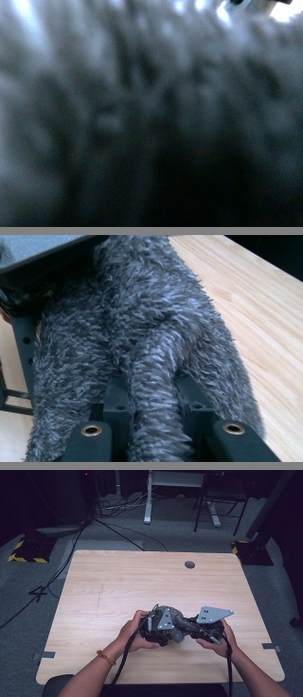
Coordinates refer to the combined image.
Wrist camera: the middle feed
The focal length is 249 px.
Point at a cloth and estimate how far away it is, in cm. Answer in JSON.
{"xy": [143, 320], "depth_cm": 9.2}
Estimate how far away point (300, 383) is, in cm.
28.5
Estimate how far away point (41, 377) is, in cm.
9.5
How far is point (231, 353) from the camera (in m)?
0.109
